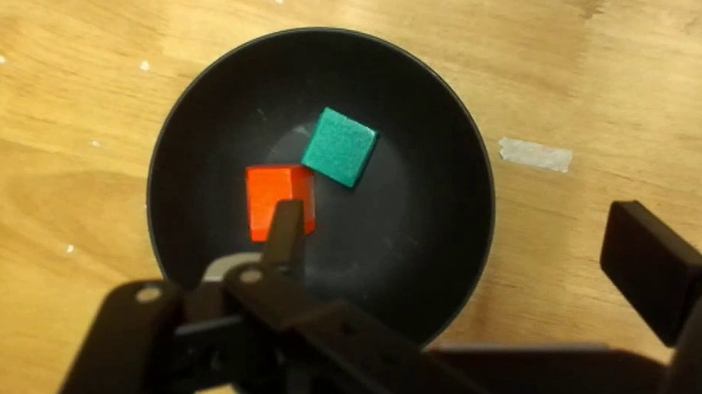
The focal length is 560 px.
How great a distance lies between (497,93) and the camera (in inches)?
12.63

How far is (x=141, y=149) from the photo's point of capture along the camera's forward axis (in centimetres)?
35.4

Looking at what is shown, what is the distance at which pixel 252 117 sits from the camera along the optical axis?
32.0 cm

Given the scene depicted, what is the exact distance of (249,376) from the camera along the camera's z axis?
0.382 feet

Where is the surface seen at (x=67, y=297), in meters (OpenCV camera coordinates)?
(-0.184, 0.065, 0.367)

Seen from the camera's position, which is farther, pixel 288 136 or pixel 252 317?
pixel 288 136

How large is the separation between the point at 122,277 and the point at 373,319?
0.307 meters

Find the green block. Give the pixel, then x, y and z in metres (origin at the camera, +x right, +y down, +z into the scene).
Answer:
[341, 147], at (-0.006, -0.028, 0.318)

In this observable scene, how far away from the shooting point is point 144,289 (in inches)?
4.18

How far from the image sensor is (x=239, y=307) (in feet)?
0.355

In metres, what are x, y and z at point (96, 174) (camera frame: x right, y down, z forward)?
(-0.163, -0.014, 0.360)

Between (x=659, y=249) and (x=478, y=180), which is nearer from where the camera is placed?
(x=659, y=249)

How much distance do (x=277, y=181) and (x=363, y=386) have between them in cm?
23.1

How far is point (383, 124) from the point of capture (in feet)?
1.057

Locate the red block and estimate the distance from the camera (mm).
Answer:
[265, 197], 306 mm

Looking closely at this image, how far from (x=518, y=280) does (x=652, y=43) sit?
153 mm

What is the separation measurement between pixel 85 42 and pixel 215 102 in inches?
4.74

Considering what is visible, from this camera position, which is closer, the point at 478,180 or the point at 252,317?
the point at 252,317

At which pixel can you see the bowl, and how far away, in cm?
(415,207), 32.8 cm

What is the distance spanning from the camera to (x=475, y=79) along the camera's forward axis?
322 mm
